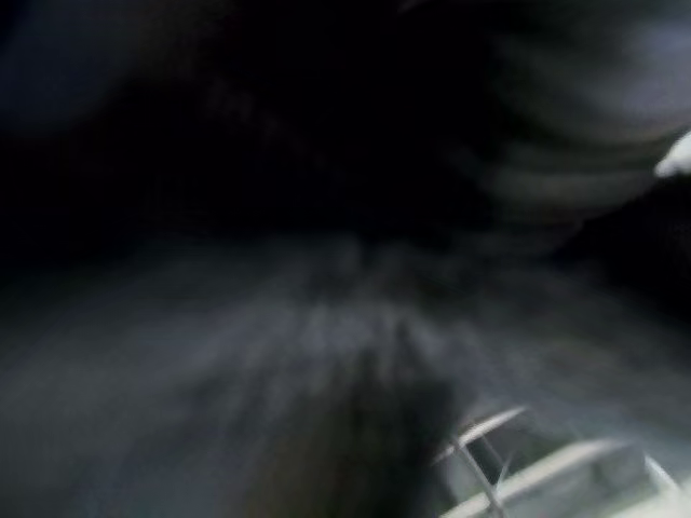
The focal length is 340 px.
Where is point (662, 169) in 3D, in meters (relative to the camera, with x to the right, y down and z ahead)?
(0.088, -0.031, 0.094)

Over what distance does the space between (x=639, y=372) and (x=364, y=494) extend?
2.53 inches

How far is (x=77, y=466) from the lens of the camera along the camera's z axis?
43mm

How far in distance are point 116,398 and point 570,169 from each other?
10.1 centimetres

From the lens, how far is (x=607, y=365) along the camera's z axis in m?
0.072

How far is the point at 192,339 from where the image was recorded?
2.22 inches

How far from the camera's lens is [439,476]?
76 millimetres

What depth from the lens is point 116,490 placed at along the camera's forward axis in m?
0.044

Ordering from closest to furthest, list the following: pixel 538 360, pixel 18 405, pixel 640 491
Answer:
pixel 18 405, pixel 538 360, pixel 640 491

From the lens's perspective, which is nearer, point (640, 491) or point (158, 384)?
point (158, 384)

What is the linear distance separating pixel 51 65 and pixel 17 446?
0.074m

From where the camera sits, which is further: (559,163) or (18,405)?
(559,163)

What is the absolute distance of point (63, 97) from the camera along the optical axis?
6.6 cm

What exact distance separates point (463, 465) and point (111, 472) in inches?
4.96

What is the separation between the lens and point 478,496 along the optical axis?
14.5 cm

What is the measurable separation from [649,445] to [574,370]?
2.2 centimetres

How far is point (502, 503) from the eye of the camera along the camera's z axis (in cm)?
14.9

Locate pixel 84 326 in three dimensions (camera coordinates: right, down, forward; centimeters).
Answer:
(-4.2, 0.7, 5.2)

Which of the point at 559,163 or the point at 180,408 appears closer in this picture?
the point at 180,408

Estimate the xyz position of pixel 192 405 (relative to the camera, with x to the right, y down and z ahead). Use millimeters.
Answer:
(-25, 20, 51)

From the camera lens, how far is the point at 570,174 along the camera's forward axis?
3.03 inches

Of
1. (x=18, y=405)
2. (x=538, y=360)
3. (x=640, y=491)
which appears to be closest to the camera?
(x=18, y=405)
